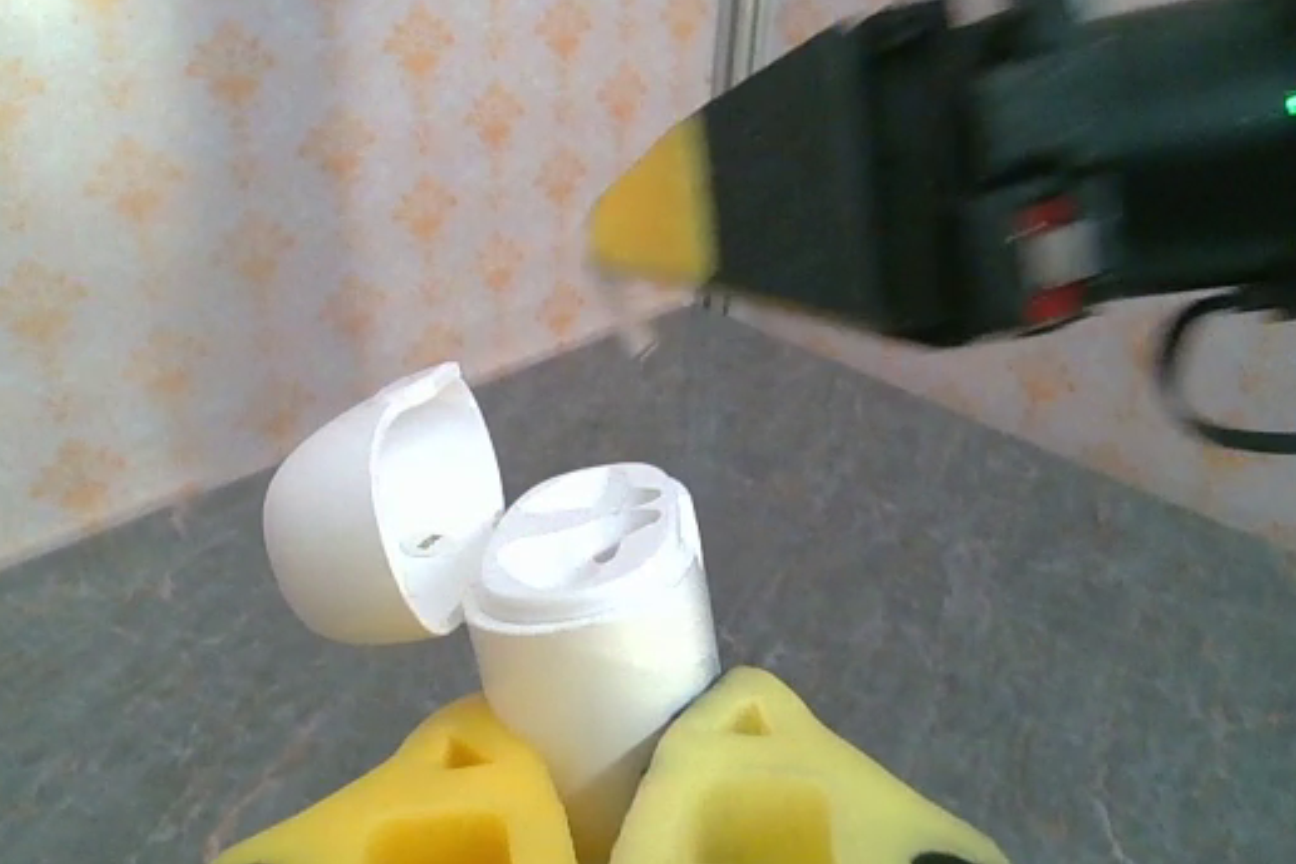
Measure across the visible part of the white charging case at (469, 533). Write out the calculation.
Real size ~ 3.9 cm
Endpoints: (339, 418), (676, 715)
Size in the image = sqrt((676 - 339)**2 + (715 - 418)**2) = 449 px
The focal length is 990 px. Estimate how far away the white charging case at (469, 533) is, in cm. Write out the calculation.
Distance from the camera = focal length * real size / size in the image = 990 * 3.9 / 449 = 8.6 cm
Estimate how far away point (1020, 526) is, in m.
0.693
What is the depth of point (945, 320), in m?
0.184
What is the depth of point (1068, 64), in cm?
16.3
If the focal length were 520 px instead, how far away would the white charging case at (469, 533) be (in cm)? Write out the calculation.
Distance from the camera = focal length * real size / size in the image = 520 * 3.9 / 449 = 4.5 cm
